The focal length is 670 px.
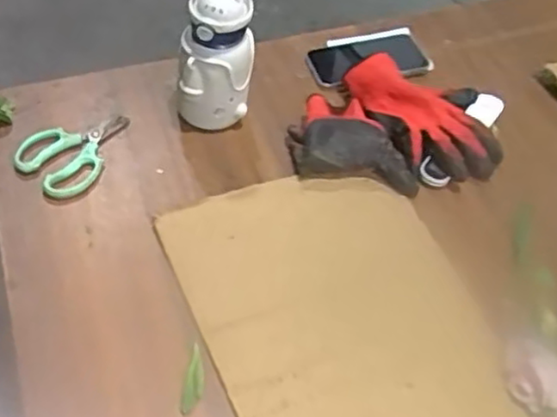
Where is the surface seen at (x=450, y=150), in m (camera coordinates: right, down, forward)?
(0.191, -0.068, 0.825)

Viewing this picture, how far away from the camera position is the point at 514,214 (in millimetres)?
814

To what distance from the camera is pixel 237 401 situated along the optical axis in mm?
633

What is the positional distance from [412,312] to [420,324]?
1.5cm

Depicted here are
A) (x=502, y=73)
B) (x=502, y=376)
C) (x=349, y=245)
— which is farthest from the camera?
(x=502, y=73)

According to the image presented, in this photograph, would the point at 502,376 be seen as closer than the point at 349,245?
Yes

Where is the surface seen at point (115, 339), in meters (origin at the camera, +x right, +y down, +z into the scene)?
(-0.166, 0.133, 0.657)

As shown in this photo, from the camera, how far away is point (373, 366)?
0.676m

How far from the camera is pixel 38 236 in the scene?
27.98 inches

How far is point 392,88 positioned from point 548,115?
20.0 cm

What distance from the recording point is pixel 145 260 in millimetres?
720

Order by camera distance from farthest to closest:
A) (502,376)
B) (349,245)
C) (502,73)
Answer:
(502,73), (349,245), (502,376)

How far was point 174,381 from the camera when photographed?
636 millimetres

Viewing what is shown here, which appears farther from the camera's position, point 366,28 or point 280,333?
point 366,28

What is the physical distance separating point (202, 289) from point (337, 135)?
0.813ft

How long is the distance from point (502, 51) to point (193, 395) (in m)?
0.635

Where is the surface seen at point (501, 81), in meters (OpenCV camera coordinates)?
(0.279, -0.165, 0.940)

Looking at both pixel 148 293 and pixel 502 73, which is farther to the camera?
pixel 502 73

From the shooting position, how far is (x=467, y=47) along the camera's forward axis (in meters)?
0.966

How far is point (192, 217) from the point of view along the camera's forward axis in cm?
75.4

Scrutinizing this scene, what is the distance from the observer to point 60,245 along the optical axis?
0.714 m

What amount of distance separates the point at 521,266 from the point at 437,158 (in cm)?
14.9

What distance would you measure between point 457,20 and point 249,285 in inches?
20.28
